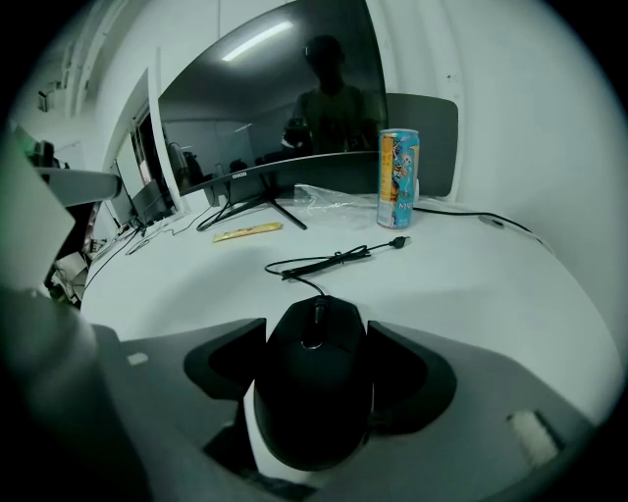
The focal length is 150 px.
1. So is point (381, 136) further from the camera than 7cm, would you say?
Yes
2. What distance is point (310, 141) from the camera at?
22.8cm
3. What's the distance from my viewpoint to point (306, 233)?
24.6cm
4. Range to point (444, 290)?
11.9cm
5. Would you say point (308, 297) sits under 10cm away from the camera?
No
